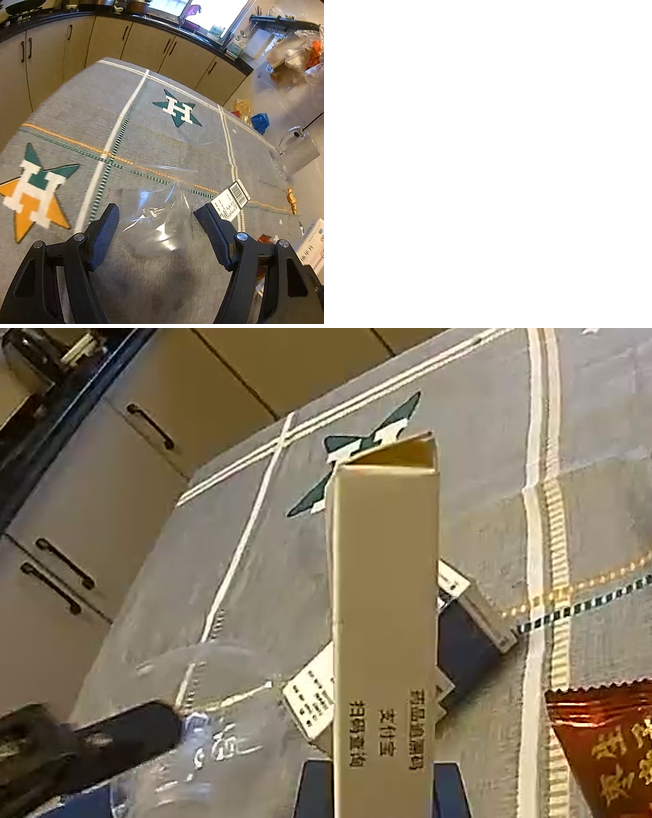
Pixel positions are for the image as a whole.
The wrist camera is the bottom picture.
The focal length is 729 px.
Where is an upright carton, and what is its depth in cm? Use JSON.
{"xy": [383, 724], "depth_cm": 8.7}
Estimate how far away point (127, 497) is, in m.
1.32
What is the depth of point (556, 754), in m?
0.21
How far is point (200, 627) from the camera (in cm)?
42.1
